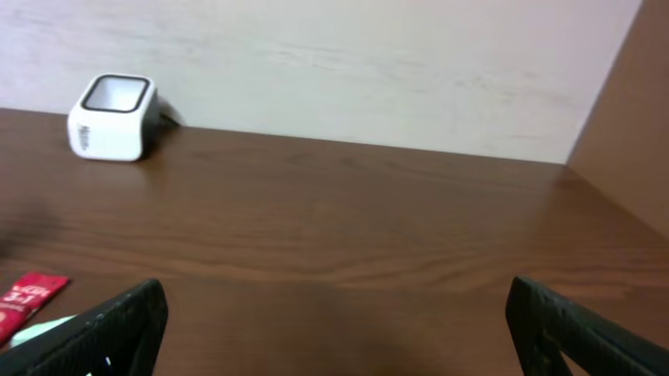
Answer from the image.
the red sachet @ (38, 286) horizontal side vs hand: left
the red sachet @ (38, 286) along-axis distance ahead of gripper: 139mm
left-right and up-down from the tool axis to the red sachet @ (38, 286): 238mm to the left and 115mm down
